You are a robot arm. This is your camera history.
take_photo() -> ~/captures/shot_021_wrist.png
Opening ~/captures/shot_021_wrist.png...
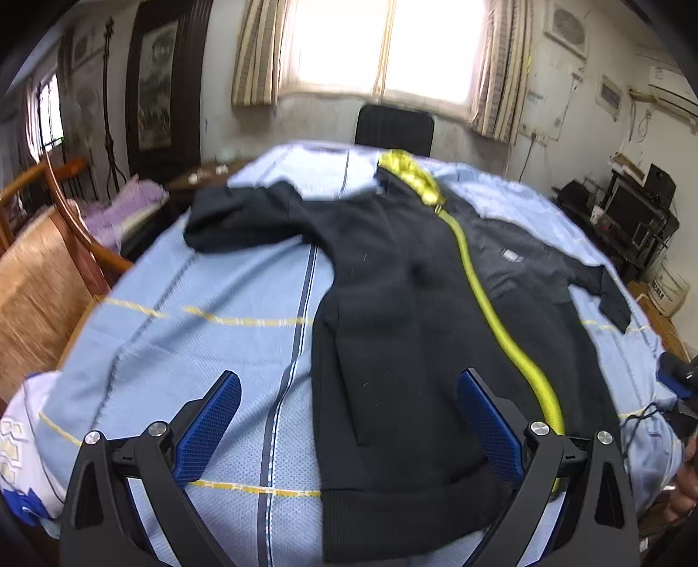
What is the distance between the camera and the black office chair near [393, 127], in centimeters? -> 124.6 cm.
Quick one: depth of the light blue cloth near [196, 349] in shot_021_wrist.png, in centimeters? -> 19.9 cm.
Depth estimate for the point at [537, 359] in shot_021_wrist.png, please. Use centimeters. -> 19.3 cm.
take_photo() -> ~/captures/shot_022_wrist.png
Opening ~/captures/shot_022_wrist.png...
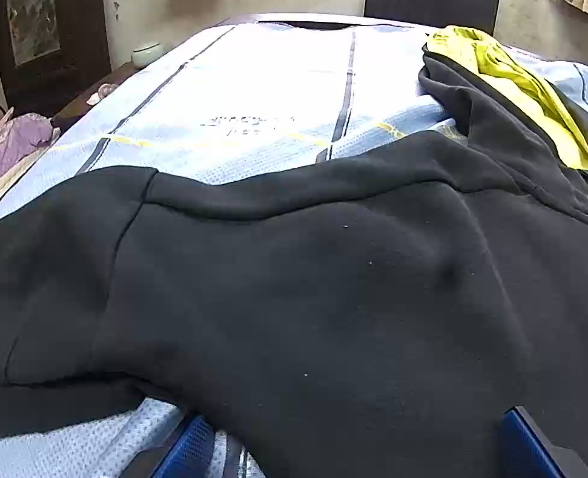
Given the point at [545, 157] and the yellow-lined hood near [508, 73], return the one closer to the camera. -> The point at [545, 157].
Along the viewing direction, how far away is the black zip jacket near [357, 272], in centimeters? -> 13.7 cm.
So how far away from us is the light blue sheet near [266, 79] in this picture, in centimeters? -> 30.5 cm.
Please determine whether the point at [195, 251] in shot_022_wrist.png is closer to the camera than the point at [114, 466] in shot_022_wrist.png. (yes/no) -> No.
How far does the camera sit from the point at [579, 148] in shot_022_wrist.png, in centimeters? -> 21.8 cm.
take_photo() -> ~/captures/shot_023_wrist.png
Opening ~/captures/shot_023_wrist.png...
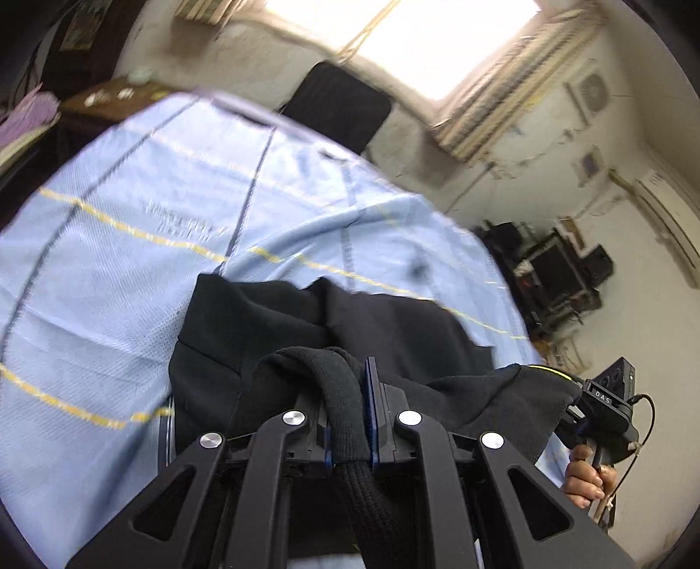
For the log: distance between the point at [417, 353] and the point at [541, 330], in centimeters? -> 142.5 cm.
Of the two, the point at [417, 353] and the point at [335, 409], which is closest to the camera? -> The point at [335, 409].
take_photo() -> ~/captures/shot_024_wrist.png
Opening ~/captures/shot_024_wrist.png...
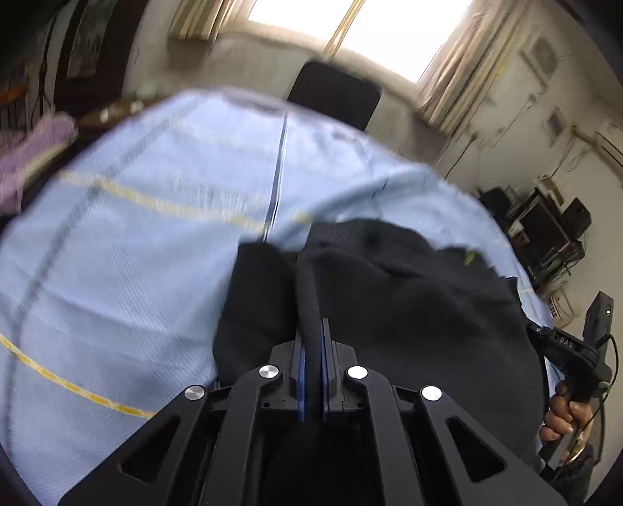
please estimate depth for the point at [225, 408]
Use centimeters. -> 6.4 cm.
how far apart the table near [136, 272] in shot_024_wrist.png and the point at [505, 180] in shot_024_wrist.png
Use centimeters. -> 196.1 cm.
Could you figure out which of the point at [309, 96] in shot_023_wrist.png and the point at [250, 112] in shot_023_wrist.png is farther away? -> The point at [309, 96] in shot_023_wrist.png.
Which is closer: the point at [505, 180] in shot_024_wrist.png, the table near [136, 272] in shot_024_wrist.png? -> The table near [136, 272] in shot_024_wrist.png.
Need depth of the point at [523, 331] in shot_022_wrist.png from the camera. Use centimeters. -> 11.9 cm.
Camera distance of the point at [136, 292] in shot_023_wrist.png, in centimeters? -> 15.5 cm.
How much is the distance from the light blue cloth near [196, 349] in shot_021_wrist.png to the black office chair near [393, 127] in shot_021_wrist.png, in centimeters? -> 147.2 cm.
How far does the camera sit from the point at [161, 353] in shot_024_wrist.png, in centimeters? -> 10.9 cm.
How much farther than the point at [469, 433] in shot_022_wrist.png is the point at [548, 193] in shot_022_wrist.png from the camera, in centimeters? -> 7.3 cm.
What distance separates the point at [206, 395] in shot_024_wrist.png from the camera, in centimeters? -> 6.3 cm.
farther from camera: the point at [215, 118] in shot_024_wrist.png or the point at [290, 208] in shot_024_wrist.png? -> The point at [215, 118] in shot_024_wrist.png.
